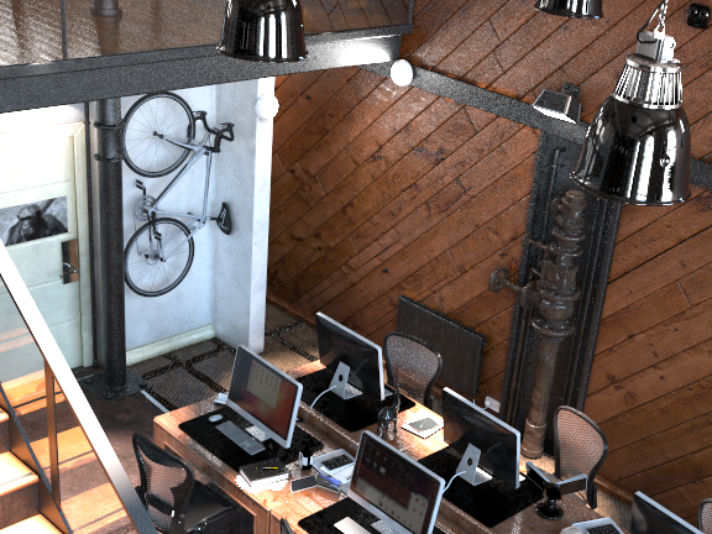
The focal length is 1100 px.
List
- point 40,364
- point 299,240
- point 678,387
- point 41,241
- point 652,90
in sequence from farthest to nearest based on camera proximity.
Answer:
point 299,240
point 41,241
point 678,387
point 40,364
point 652,90

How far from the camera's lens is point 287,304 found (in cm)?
1132

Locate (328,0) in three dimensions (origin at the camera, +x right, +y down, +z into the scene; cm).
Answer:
(-20, -203, 853)

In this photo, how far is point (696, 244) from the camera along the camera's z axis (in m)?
7.69

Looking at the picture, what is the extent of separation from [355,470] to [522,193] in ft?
9.51

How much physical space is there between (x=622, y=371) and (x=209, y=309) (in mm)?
4149

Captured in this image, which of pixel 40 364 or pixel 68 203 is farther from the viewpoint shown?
pixel 68 203

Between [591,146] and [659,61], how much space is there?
383mm

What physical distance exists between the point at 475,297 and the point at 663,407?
1964mm

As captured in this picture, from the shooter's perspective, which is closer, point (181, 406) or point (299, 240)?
point (181, 406)

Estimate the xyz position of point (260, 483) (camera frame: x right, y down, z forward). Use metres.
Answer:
(-0.63, 1.44, 7.30)

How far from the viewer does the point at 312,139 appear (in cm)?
1050

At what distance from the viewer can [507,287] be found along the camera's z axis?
353 inches

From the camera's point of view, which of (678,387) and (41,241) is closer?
(678,387)

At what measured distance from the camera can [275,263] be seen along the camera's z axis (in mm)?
11400

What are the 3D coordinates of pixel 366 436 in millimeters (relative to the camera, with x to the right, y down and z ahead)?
(68, 1081, 6951)

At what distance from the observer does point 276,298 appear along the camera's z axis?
1144 centimetres

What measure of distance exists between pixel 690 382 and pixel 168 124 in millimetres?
4850

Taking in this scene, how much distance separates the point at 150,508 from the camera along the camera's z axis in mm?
7343

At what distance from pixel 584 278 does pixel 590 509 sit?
2.06 metres

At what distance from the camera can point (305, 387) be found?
851 cm

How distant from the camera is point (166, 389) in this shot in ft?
32.1

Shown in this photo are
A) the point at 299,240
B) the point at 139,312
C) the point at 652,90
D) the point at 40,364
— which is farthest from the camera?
the point at 299,240
